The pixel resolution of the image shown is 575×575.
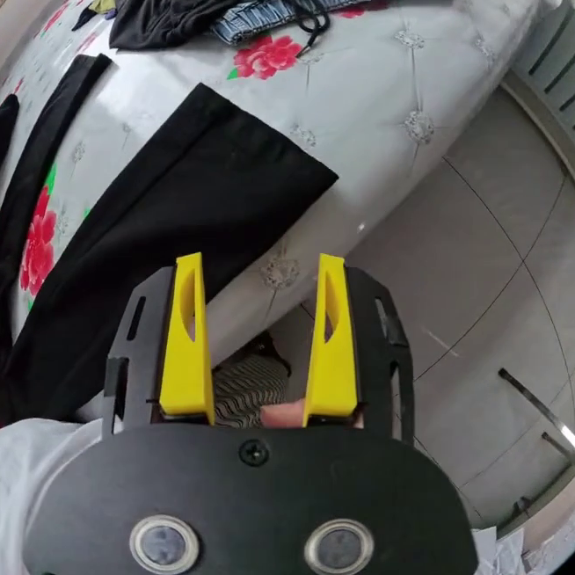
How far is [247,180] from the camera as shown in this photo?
23.2 centimetres

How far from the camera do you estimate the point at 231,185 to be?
235mm

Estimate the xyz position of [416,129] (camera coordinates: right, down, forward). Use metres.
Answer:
(0.148, -0.164, 0.217)

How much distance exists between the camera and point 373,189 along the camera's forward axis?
9.11 inches

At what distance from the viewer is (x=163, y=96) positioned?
0.847 feet

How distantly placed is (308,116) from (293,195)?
3.83 inches

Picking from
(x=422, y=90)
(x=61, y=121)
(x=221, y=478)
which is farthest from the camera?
(x=61, y=121)

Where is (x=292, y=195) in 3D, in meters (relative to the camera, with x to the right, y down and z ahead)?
(0.006, -0.087, 0.224)

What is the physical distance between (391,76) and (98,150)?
44.4cm

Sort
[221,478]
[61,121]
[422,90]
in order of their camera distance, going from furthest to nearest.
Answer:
[61,121] > [422,90] > [221,478]

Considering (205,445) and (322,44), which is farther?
(322,44)

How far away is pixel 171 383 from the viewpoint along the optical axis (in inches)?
2.49

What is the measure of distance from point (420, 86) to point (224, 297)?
33.0cm

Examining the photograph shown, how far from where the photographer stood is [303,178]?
0.728ft

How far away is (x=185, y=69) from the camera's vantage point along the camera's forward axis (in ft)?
0.82

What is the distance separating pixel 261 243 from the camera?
0.770 feet

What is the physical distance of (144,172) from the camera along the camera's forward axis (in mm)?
255

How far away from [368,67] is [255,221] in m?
0.23

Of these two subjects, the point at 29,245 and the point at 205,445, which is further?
the point at 29,245

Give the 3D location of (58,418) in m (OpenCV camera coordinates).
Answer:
(-0.354, 0.229, 0.255)

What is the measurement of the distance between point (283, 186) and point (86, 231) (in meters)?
0.30

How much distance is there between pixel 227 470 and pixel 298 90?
0.32 metres

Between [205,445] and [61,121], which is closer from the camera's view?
[205,445]
